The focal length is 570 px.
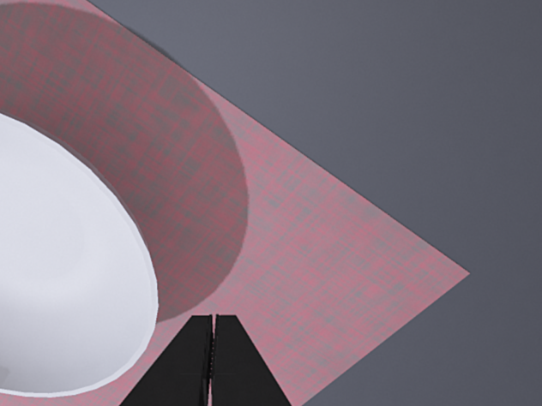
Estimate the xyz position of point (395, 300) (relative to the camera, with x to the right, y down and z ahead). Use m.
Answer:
(0.062, 0.048, 0.286)

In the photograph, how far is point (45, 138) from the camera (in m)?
0.213

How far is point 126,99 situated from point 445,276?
169mm

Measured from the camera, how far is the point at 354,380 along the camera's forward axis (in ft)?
1.046

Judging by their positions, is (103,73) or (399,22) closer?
(399,22)

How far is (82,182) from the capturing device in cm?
26.2

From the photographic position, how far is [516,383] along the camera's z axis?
1.002 ft

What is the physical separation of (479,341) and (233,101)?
174 millimetres

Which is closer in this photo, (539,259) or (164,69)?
(164,69)

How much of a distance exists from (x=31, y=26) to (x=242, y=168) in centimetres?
10.8

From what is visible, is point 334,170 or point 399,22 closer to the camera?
point 399,22

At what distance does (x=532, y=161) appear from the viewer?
0.241 metres

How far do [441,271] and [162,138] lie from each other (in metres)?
0.145

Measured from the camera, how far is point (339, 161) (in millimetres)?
251

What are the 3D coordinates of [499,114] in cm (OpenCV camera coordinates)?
(9.1, -3.6, 23.2)

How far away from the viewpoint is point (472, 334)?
29.2 cm

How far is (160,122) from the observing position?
25.0 centimetres
